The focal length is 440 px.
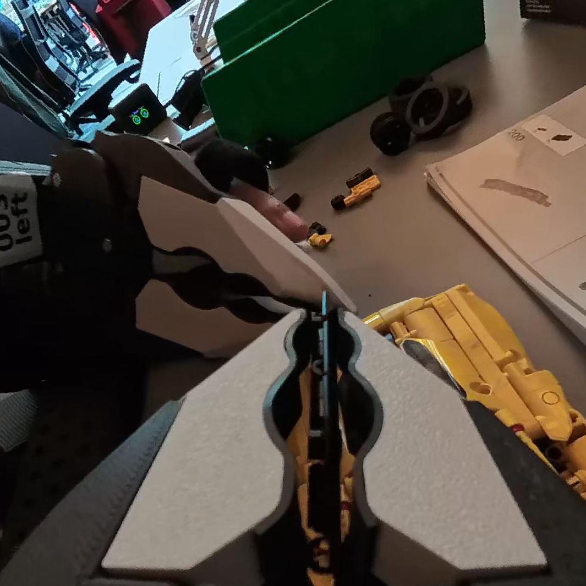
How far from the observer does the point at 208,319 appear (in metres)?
0.18

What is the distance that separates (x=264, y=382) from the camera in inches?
3.91

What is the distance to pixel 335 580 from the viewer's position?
0.325ft

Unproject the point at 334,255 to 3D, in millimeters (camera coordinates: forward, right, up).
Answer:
(361, 35, 26)

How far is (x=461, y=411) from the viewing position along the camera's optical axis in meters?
0.09

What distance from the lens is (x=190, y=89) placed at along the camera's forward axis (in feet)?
2.54

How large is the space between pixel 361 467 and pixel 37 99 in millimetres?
3831

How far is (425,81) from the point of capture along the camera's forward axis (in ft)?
1.42

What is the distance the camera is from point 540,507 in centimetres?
6.4

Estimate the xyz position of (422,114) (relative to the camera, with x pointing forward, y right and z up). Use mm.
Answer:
(418, 119, 155)

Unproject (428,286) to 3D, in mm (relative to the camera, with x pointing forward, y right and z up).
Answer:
(288, 90, 2)

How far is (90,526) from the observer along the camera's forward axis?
6.7cm

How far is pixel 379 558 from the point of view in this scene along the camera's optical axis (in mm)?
64
